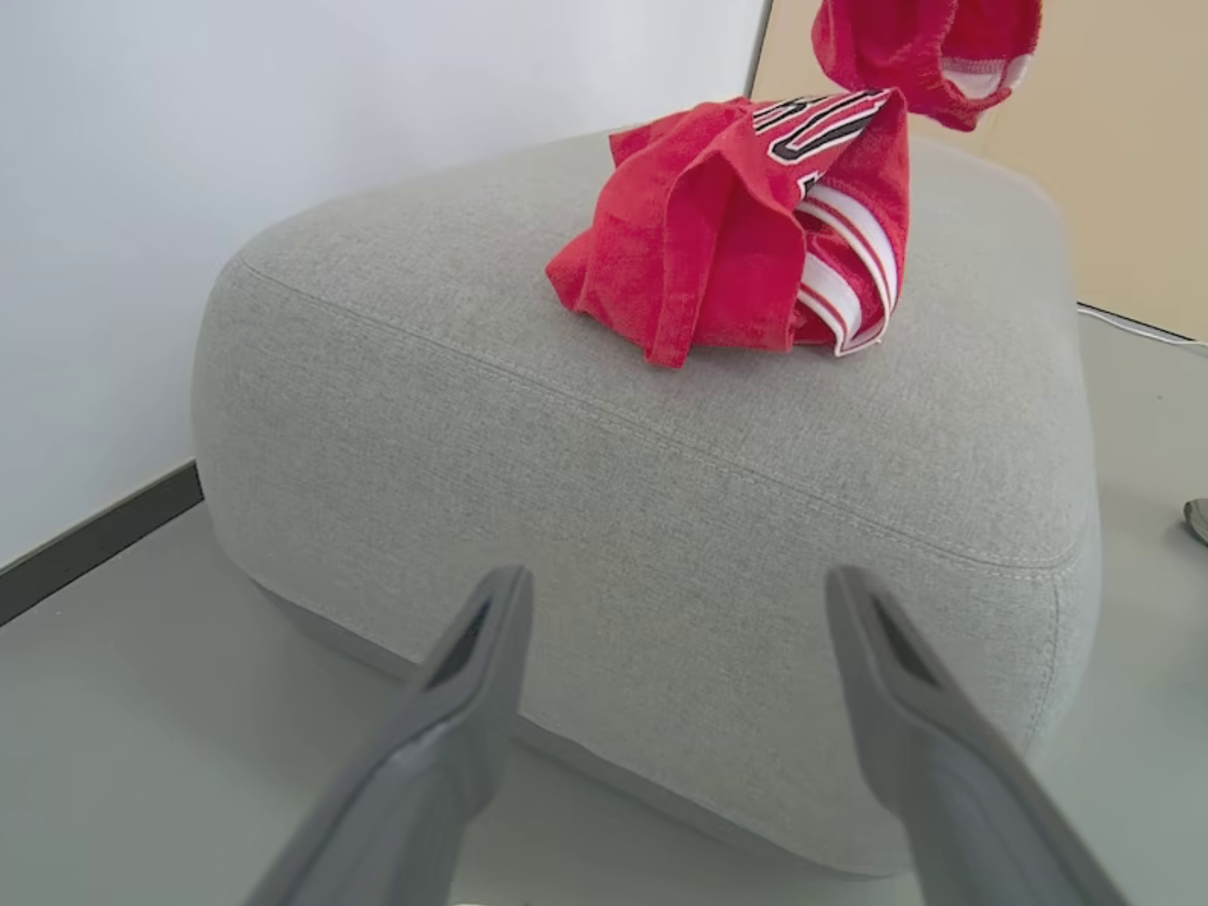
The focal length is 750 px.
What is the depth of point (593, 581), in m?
0.367
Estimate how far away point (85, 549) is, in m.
0.580
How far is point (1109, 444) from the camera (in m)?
1.200
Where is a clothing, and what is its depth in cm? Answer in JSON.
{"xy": [737, 251], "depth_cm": 31.6}
